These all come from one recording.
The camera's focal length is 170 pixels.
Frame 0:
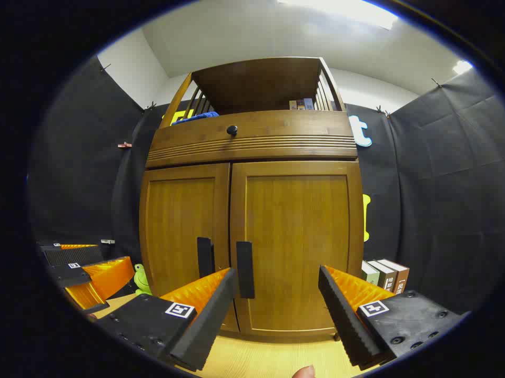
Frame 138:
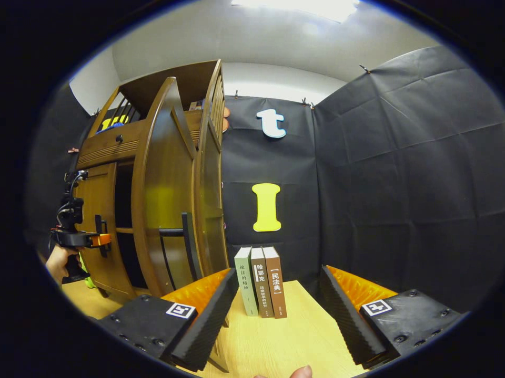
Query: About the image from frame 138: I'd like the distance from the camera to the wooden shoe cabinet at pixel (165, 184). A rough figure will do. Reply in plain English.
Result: Relative to the camera, the wooden shoe cabinet at pixel (165, 184) sits at a depth of 179 millimetres.
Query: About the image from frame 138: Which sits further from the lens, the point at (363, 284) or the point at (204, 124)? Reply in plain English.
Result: Of the point at (204, 124) and the point at (363, 284), the more remote from the camera is the point at (204, 124).
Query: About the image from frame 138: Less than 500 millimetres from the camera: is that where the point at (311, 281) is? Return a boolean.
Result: false
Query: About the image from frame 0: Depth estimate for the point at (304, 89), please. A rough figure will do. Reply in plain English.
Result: The point at (304, 89) is at a depth of 667 millimetres.
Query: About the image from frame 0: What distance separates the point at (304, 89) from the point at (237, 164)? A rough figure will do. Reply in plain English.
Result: Taking depth into account, the point at (304, 89) and the point at (237, 164) are 652 millimetres apart.
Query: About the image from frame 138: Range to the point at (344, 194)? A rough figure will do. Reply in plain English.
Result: The distance between the lens and the point at (344, 194) is 825 millimetres.
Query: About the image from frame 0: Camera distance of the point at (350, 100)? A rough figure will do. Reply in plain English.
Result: Measured from the camera, the point at (350, 100) is 1158 millimetres away.
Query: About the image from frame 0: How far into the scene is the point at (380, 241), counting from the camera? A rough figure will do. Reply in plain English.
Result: The point at (380, 241) has a depth from the camera of 752 millimetres.
